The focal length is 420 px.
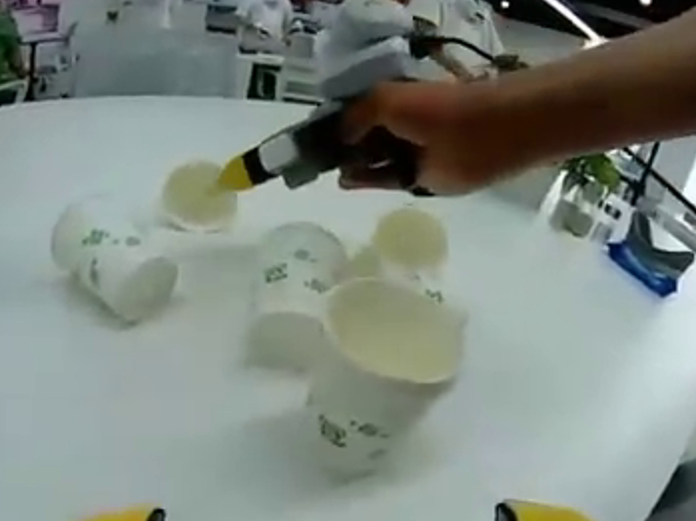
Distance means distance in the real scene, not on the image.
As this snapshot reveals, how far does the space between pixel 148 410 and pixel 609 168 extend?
906mm

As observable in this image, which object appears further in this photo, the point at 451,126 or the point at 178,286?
the point at 178,286

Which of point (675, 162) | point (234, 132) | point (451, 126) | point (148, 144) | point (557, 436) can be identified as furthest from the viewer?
point (675, 162)

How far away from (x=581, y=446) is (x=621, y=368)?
177mm

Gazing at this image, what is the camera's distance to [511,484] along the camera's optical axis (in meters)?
0.240

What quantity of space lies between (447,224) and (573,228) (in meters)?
0.387

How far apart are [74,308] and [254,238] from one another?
0.199 metres

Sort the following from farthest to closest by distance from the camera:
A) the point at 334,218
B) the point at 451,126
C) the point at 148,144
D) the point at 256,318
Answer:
the point at 148,144 → the point at 334,218 → the point at 256,318 → the point at 451,126

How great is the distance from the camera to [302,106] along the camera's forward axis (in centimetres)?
114.6

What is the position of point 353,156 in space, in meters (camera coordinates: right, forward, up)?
(0.005, 0.314, 0.079)

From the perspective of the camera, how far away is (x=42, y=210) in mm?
375

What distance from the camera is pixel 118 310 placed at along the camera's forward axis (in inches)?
10.25

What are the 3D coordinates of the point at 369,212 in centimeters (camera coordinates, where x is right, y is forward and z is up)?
(3.0, 56.7, 6.5)

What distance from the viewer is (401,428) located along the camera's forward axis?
19.3 centimetres

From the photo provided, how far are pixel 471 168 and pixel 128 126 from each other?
2.219 feet

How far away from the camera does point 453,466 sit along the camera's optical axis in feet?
0.803

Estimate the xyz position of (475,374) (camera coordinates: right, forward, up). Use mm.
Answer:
(108, 332, -93)

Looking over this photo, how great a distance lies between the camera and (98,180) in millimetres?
464

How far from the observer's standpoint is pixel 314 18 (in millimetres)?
4542

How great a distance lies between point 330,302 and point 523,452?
19.3 centimetres

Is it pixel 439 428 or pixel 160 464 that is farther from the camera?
pixel 439 428

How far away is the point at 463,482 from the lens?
0.769 ft
